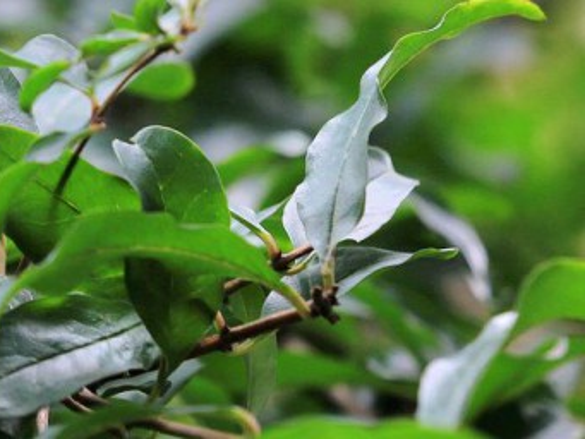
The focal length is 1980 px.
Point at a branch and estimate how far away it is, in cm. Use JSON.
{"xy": [268, 324], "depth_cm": 44.8}
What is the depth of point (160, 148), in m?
0.459
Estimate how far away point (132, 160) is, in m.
0.454
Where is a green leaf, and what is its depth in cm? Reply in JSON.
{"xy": [112, 251], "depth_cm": 42.1}
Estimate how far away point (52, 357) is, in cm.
44.3
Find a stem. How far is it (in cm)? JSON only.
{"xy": [103, 108], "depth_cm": 45.4}
